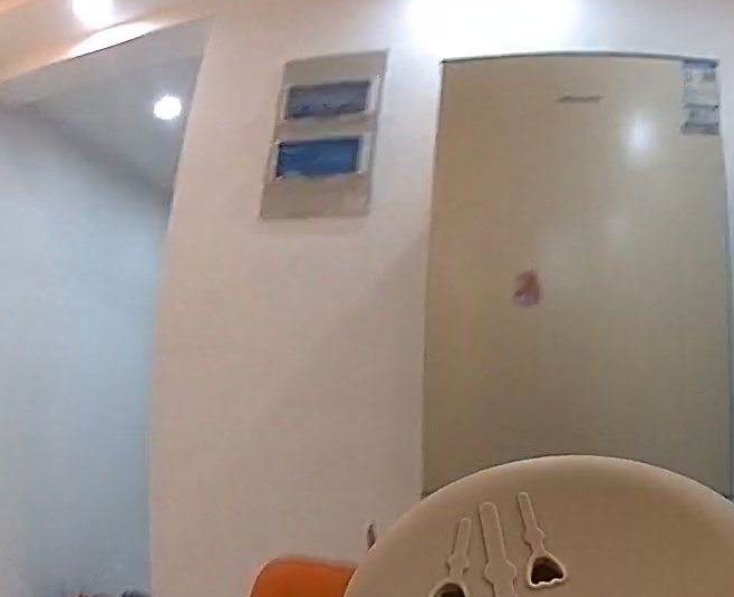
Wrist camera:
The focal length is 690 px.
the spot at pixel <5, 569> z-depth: 2.664m
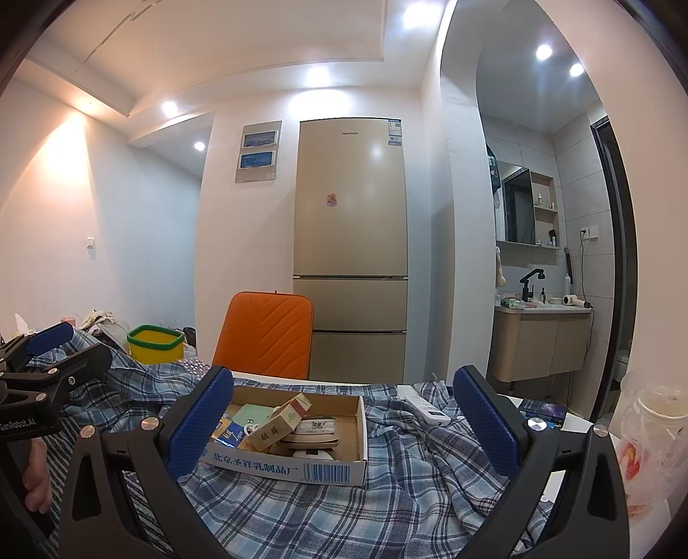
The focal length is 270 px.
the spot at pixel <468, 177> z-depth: 1.193m
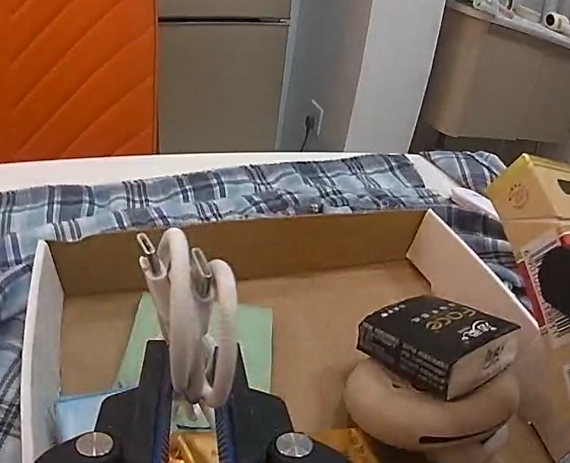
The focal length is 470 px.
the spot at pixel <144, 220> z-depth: 0.294m
